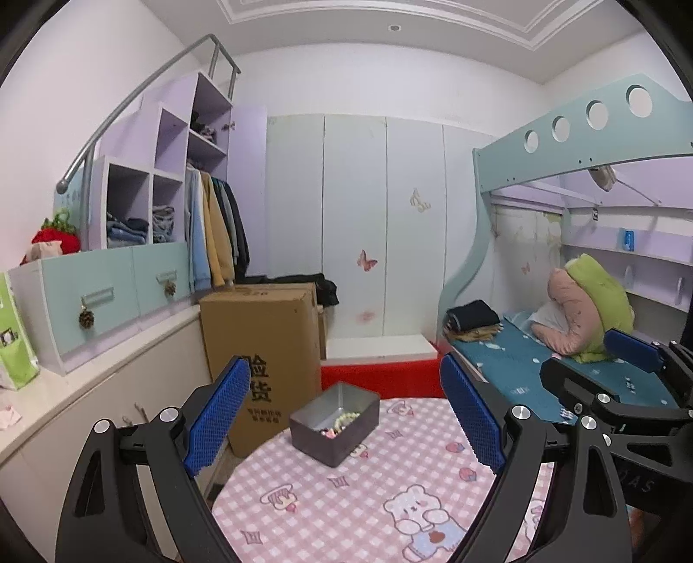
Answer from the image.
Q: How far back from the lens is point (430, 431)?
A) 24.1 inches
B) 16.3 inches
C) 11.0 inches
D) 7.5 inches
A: B
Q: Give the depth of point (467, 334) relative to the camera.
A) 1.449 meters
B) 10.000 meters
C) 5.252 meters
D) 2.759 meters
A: A
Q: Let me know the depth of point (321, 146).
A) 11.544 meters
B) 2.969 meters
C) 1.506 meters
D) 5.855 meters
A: C
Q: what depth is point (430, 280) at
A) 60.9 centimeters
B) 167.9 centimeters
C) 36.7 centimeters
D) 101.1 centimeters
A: B
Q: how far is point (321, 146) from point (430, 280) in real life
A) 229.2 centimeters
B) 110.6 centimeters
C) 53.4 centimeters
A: B
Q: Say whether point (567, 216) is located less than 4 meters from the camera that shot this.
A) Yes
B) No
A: A
